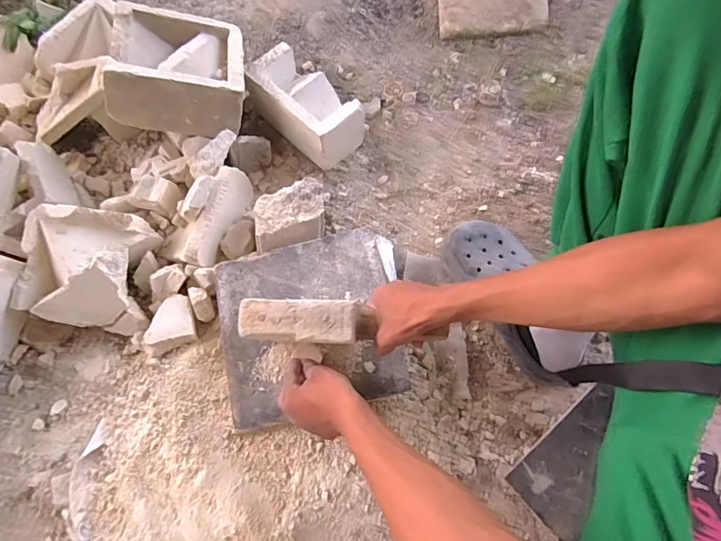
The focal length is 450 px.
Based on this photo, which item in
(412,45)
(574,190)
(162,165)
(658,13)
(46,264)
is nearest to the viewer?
(658,13)

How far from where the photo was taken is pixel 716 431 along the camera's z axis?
11.83 inches

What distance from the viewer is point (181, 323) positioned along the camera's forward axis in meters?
0.670

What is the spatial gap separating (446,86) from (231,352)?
608 millimetres

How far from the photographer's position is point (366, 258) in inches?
26.13

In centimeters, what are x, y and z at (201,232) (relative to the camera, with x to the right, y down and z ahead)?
(-24.2, -5.8, 69.2)

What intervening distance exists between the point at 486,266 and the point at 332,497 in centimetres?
37.3

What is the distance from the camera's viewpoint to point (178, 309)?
682 millimetres

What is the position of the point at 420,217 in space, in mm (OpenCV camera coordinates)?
(102, -91, 769)

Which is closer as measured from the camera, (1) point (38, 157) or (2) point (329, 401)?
(2) point (329, 401)

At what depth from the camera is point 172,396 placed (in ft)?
2.057

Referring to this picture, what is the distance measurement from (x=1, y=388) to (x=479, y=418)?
0.722 metres

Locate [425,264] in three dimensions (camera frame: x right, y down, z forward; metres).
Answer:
(0.104, -0.010, 0.726)

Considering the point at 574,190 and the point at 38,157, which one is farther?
the point at 38,157

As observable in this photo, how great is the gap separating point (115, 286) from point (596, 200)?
25.37 inches

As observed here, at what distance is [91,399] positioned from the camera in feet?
2.212

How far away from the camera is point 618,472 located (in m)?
0.368

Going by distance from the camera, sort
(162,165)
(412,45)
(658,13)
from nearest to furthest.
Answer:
(658,13) < (162,165) < (412,45)

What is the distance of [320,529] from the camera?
55.5cm

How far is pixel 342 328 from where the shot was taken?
521mm

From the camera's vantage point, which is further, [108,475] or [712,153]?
[108,475]

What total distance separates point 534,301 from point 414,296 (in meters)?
0.137

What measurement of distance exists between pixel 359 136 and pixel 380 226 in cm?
18.7
